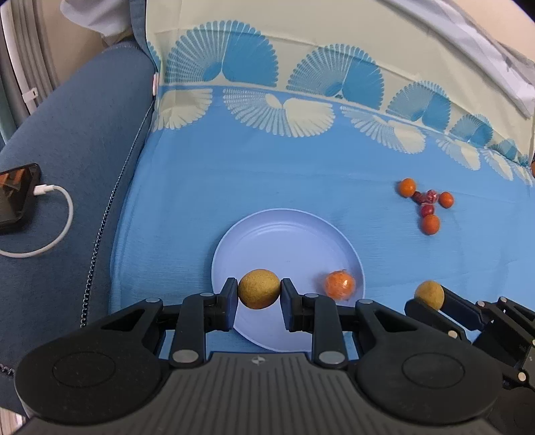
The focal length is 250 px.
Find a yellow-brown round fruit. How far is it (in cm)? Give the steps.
Position in the image: (259, 289)
Endpoints: (259, 269), (259, 309)
Apparent size = 309 − 269 = 40 px
Real size ≈ 2.3 cm
Distance = focal length × real size ÷ apparent size = 250 × 2.3 ÷ 40 = 14.4 cm
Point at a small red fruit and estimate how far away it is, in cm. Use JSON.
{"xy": [428, 209], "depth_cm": 41.1}
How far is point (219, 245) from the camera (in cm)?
31.3
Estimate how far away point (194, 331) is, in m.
0.073
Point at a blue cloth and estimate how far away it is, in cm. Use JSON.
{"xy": [80, 136], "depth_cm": 25.1}
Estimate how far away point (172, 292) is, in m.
0.292
